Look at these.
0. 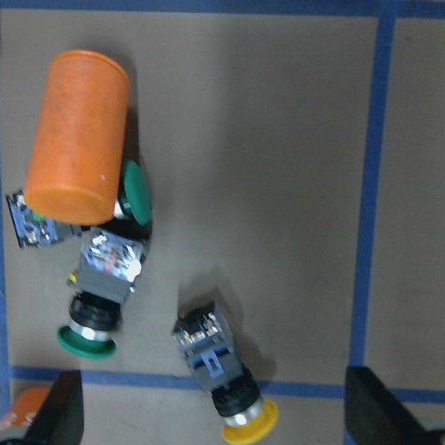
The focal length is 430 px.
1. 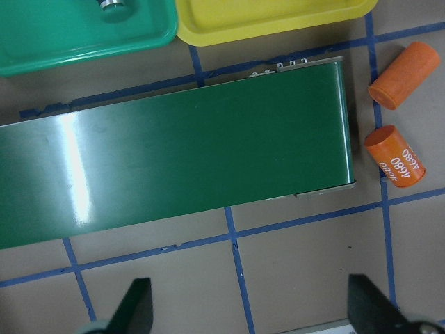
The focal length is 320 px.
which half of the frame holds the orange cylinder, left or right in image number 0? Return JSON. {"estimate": "left"}
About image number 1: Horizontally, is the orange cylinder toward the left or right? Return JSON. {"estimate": "right"}
